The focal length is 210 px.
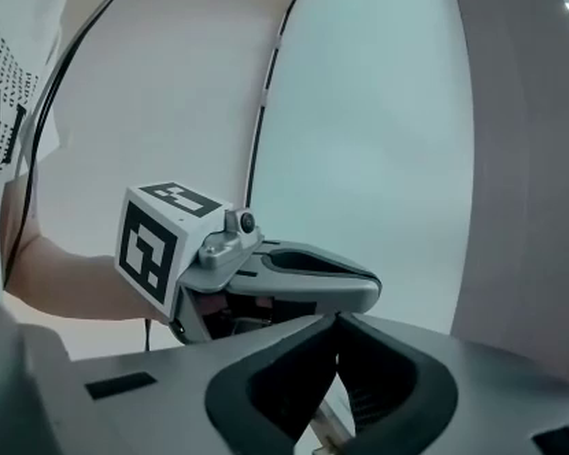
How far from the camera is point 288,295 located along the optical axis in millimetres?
122

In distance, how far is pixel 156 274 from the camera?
0.416 ft

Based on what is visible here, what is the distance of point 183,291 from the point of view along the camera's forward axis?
12.1cm

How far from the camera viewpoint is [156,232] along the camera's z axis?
0.406ft

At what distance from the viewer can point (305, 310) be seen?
124 mm

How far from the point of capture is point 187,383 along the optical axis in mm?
55

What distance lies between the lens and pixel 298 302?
0.12m

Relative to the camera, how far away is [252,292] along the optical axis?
0.12m

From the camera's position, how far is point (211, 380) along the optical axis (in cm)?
5.8
